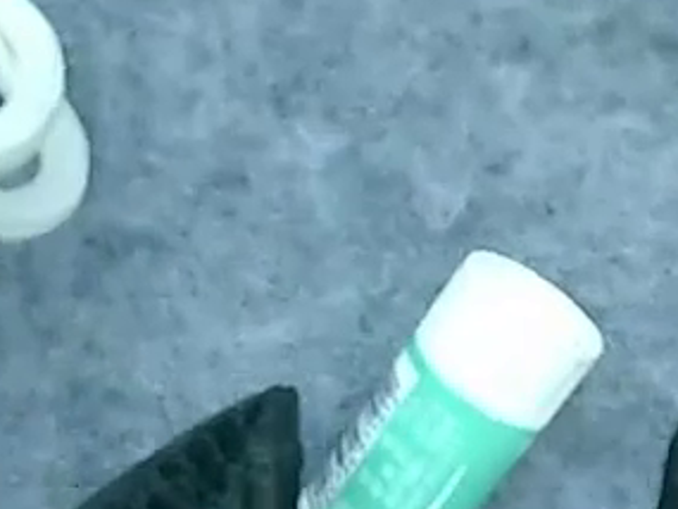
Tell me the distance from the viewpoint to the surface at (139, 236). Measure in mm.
148
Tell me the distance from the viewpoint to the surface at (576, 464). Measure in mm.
145
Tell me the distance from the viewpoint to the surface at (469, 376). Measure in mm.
130
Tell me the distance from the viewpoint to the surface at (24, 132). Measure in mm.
134
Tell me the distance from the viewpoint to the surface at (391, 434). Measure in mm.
134
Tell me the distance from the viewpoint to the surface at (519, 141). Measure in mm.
136
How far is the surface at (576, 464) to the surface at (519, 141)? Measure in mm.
45
